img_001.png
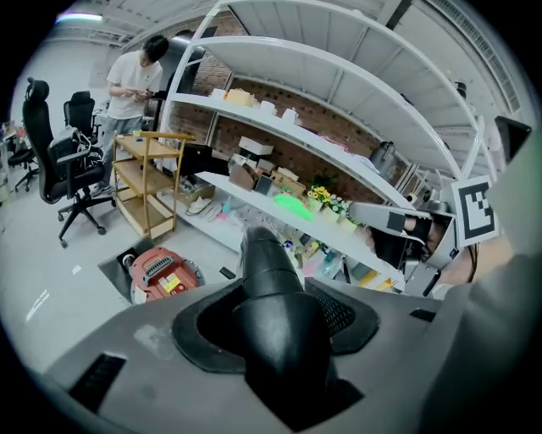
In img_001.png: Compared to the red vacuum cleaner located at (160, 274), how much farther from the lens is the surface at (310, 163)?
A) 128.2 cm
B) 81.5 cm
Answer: B) 81.5 cm
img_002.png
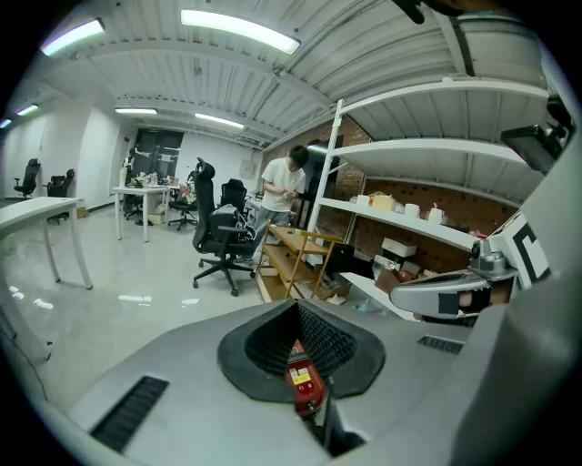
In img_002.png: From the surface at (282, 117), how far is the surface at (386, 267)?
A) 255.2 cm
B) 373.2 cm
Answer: B) 373.2 cm
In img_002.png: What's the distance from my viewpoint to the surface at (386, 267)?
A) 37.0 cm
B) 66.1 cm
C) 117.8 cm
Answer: B) 66.1 cm
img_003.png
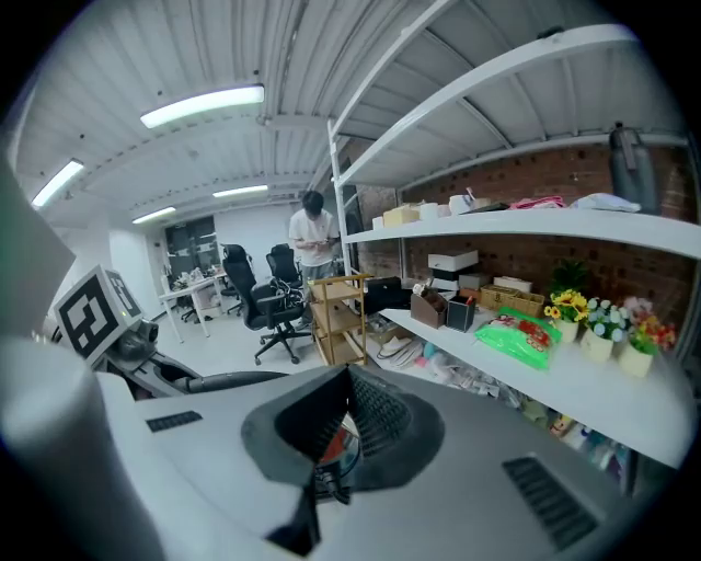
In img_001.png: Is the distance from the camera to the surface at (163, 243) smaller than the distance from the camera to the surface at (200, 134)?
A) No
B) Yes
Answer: B) Yes
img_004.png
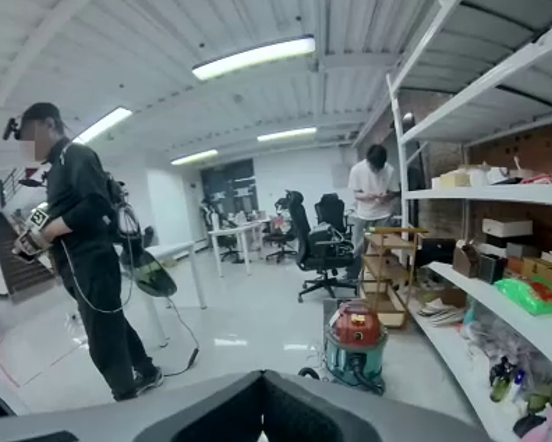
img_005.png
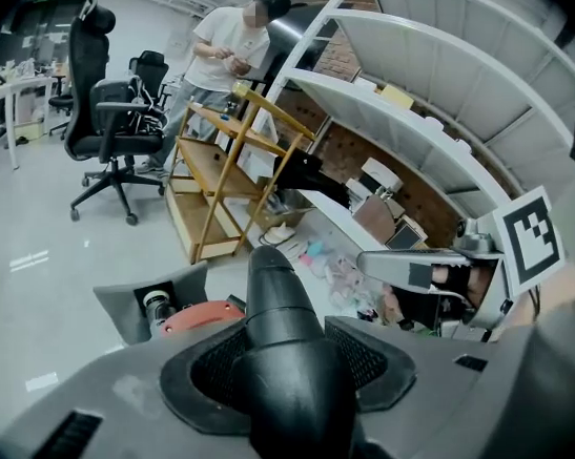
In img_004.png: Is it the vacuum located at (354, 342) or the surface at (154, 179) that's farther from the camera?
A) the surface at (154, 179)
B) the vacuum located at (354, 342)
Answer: A) the surface at (154, 179)
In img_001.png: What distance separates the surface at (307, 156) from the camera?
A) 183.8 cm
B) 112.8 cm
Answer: B) 112.8 cm
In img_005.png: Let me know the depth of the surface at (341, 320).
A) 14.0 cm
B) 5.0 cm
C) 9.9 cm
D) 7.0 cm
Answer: C) 9.9 cm
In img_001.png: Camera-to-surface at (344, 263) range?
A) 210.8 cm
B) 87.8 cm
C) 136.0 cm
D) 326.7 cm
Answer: C) 136.0 cm
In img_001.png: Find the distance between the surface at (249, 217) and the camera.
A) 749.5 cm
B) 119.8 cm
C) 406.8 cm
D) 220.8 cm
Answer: B) 119.8 cm
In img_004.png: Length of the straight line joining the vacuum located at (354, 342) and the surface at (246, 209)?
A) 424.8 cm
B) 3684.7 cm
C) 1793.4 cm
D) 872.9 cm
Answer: A) 424.8 cm
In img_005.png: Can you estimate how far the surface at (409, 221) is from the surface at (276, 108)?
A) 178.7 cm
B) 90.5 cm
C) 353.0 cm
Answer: B) 90.5 cm
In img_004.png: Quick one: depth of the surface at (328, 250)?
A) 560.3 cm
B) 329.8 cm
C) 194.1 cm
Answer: C) 194.1 cm
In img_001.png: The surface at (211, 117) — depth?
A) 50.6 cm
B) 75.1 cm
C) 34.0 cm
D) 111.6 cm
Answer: D) 111.6 cm
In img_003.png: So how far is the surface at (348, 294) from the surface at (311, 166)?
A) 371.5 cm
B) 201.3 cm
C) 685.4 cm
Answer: A) 371.5 cm
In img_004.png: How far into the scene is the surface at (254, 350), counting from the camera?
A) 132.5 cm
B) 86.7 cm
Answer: A) 132.5 cm
